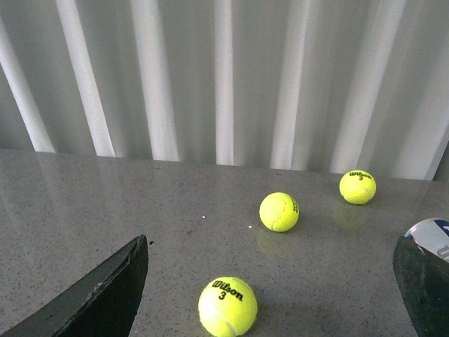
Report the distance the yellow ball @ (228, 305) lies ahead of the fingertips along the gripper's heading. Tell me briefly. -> Close to 136 millimeters.
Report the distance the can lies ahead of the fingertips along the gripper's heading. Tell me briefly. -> Close to 196 millimeters.
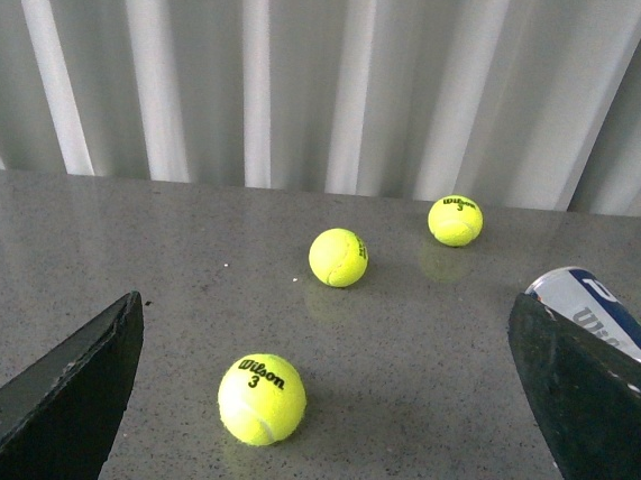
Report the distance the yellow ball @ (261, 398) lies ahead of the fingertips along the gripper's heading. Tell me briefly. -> Close to 135 millimeters.
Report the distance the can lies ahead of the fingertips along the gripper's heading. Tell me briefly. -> Close to 204 millimeters.
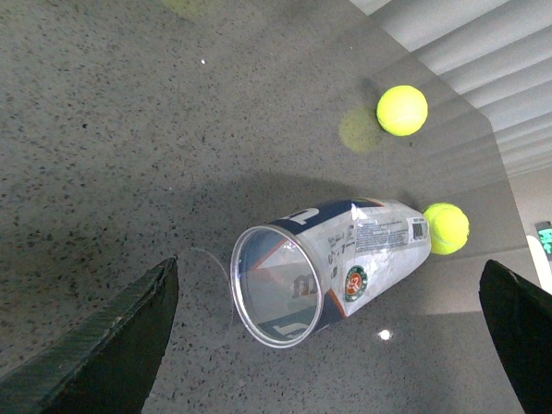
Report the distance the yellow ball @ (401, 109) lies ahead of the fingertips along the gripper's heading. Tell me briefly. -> Close to 399 millimeters.
